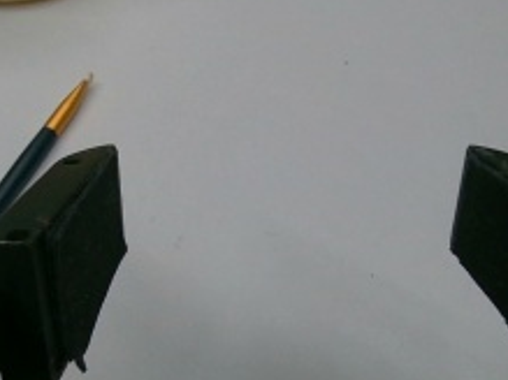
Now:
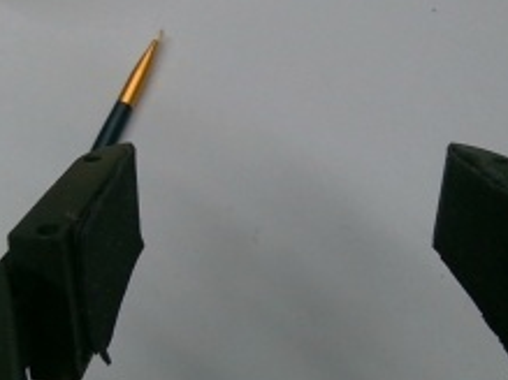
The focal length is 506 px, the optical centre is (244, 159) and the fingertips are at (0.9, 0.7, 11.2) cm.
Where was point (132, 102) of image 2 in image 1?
[58, 129]
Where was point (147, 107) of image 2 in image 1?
[72, 136]
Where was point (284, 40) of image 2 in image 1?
[210, 84]
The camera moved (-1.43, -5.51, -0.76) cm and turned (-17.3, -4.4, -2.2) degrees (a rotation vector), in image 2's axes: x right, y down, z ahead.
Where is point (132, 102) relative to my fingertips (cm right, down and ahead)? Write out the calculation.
Match in image 1: (58, 129)
Lens distortion: small
Corrected for the turn = (58, 129) rotated by (17.3, 4.4, 2.2) degrees = (95, -36)
Shift in y = -36 - 102 = -138 px
Pixels from centre = -36 - 159 = -195 px
Depth = (focal length * move down - pixels from centre * move ahead) / shift = (506 * (-5.51) - (-195) * (-0.76)) / (-138) = (-2788.06 - 148.2) / (-138) = -2936.26 / (-138) = 21.3 cm
Right of the camera = (x - centre x) * depth / focal length = (132 - 244) * 21.3 / 506 = -4.7 cm
Down from the camera = (y - centre y) * depth / focal length = (102 - 159) * 21.3 / 506 = -2.4 cm
From the fingertips = (right, down, depth) - fingertips = (-4.7, -2.4, 21.3) - (0.9, 0.7, 11.2) = (-5.6, -3.1, 10.1) cm
Between the fingers? no
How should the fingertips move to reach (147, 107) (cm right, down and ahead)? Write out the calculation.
Match in image 1: (72, 136)
Lens distortion: small
Corrected for the turn = (72, 136) rotated by (17.3, 4.4, 2.2) degrees = (109, -28)
Shift in y = -28 - 107 = -135 px
Pixels from centre = -28 - 159 = -187 px
Depth = (focal length * move down - pixels from centre * move ahead) / shift = (506 * (-5.51) - (-187) * (-0.76)) / (-135) = (-2788.06 - 142.12) / (-135) = -2930.18 / (-135) = 21.7 cm
Right of the camera = (x - centre x) * depth / focal length = (147 - 244) * 21.7 / 506 = -4.2 cm
Down from the camera = (y - centre y) * depth / focal length = (107 - 159) * 21.7 / 506 = -2.2 cm
From the fingertips = (right, down, depth) - fingertips = (-4.2, -2.2, 21.7) - (0.9, 0.7, 11.2) = (-5.1, -2.9, 10.5) cm
Between the fingers? no
